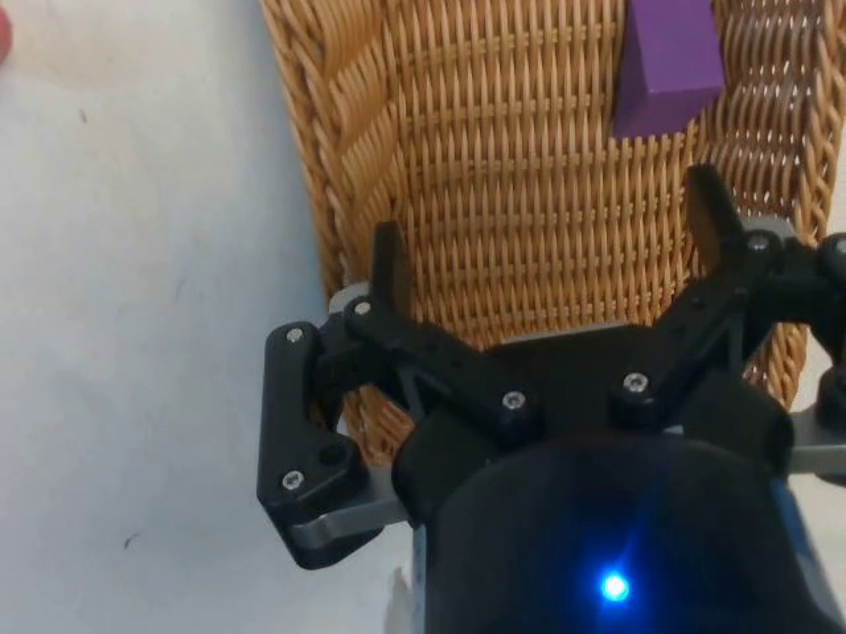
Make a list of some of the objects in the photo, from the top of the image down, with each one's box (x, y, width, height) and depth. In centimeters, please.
1. brown wicker basket: [263, 0, 583, 346]; 32.8 cm
2. purple block: [615, 0, 111, 139]; 29.7 cm

